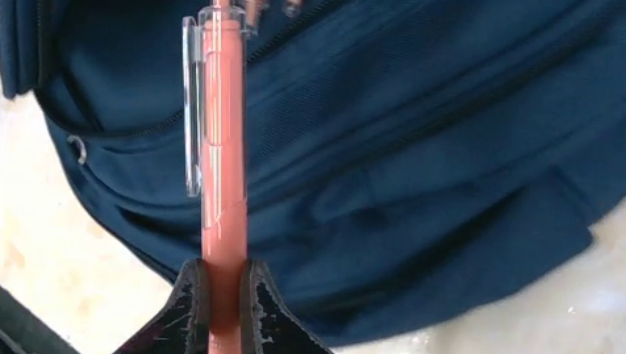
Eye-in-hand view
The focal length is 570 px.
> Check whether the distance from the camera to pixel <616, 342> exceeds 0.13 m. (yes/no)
Yes
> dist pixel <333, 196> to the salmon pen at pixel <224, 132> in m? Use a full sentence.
In the real scene, pixel <333, 196> and the salmon pen at pixel <224, 132> are separated by 0.090 m, point to point.
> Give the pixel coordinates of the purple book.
I don't see any purple book in this image.
